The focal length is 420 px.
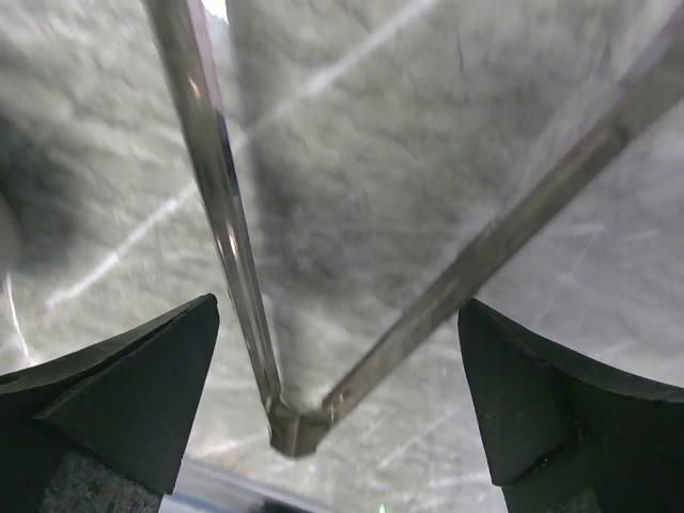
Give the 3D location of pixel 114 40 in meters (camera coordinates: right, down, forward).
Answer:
(-0.063, -0.057, 0.111)

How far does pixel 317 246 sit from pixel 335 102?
0.168ft

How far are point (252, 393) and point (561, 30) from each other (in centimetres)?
19.6

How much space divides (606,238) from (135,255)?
16.6 cm

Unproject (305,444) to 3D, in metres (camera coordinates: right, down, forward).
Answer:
(-0.025, 0.107, 0.237)

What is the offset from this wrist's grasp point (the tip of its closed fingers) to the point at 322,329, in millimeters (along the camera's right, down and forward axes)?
(-6, 13, 25)

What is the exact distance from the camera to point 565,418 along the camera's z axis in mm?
74

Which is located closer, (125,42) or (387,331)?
(125,42)

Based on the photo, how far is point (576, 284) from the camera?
0.14 metres

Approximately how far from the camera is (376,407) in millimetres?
206

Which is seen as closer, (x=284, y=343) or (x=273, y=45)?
(x=273, y=45)

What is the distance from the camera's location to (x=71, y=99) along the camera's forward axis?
4.89 inches

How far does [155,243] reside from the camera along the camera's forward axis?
15.7 centimetres

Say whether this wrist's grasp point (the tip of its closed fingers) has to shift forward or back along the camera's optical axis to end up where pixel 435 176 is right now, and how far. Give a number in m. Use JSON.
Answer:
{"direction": "back", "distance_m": 0.025}

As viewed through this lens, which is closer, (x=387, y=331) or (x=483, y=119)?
(x=483, y=119)

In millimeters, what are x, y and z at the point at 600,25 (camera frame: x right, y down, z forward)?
(57, -52, 95)

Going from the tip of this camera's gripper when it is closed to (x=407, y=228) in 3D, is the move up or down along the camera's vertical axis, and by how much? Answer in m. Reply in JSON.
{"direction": "up", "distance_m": 0.027}

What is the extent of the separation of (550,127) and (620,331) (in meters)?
0.09

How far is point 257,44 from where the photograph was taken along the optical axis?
0.353 ft

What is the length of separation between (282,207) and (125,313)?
0.10m

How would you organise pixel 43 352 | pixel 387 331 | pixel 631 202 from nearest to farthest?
pixel 631 202, pixel 387 331, pixel 43 352

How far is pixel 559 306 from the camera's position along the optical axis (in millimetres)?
150

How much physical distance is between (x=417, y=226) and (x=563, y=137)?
0.05 metres

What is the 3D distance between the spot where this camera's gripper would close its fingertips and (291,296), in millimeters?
24

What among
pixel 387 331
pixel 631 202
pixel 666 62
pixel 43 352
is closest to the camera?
pixel 666 62

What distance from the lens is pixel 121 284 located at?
0.17 metres

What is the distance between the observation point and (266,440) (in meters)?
0.24
